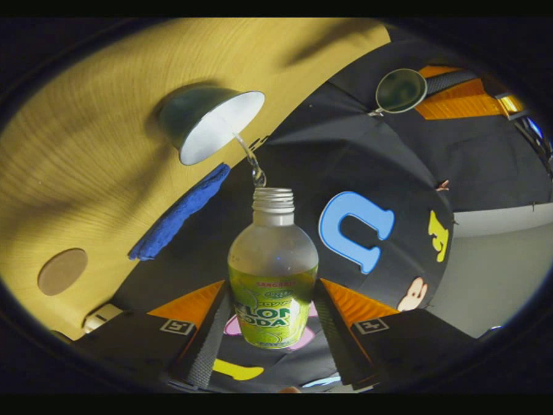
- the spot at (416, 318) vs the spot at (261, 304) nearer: spot at (416, 318)
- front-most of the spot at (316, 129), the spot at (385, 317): spot at (385, 317)
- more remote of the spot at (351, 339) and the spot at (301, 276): spot at (301, 276)
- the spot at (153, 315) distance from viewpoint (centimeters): 7
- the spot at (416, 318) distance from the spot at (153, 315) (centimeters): 13
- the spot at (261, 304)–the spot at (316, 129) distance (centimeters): 60
